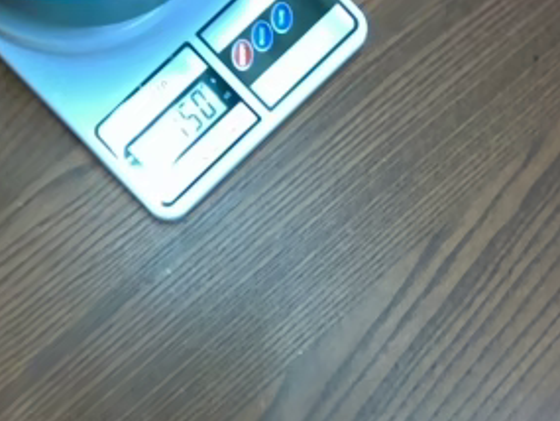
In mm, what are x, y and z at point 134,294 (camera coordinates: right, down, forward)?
(-77, 44, 326)

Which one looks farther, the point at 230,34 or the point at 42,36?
the point at 230,34

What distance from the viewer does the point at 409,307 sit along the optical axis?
1.115 ft

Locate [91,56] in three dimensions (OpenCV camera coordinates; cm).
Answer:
(-9.7, -7.9, 32.5)

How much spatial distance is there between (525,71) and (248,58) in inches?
5.98

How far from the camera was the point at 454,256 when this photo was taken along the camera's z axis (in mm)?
347

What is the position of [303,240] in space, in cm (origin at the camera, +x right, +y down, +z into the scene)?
(1.1, 1.7, 34.1)

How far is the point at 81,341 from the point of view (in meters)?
0.319

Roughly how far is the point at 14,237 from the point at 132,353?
8.9cm

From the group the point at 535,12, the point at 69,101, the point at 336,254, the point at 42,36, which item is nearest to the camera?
the point at 42,36

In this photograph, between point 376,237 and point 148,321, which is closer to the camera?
point 148,321

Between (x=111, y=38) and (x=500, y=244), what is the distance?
0.739 feet

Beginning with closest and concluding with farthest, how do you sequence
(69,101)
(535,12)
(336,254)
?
(69,101)
(336,254)
(535,12)

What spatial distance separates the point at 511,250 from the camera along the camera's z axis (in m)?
0.351

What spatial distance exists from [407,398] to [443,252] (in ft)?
0.255

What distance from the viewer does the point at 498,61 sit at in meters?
0.371

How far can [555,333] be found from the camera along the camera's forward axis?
0.345m

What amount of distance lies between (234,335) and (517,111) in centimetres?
19.4

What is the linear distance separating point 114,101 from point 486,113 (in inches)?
7.80

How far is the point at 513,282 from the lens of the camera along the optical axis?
34.8cm

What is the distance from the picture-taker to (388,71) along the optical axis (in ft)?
1.195

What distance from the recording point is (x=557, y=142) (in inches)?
14.38
